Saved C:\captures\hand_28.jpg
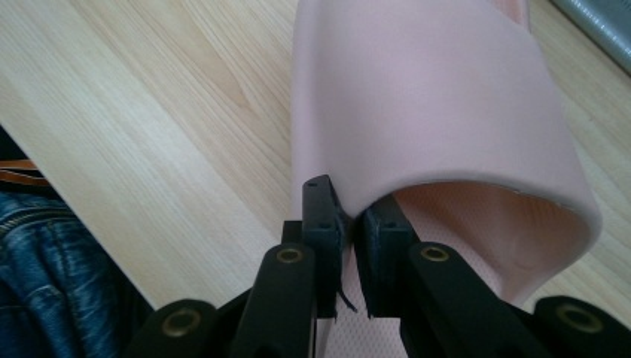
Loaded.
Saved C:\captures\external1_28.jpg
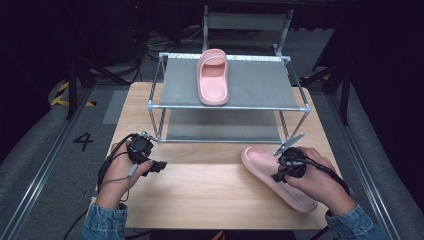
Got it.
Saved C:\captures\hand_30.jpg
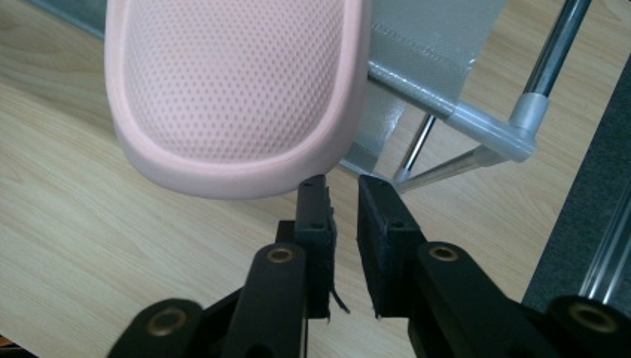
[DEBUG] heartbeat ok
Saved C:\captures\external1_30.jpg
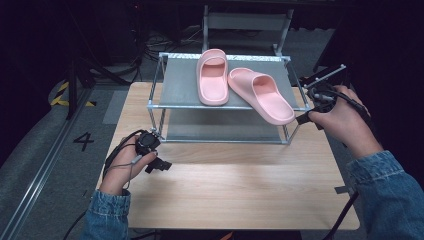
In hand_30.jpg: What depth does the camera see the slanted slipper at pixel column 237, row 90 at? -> 0.111 meters
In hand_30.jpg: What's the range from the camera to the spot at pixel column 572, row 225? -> 0.975 meters
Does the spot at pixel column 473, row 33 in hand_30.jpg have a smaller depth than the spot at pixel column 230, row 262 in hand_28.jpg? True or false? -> true
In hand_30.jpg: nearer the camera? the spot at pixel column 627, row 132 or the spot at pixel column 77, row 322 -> the spot at pixel column 77, row 322
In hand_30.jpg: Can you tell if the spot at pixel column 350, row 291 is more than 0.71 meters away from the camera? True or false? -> false
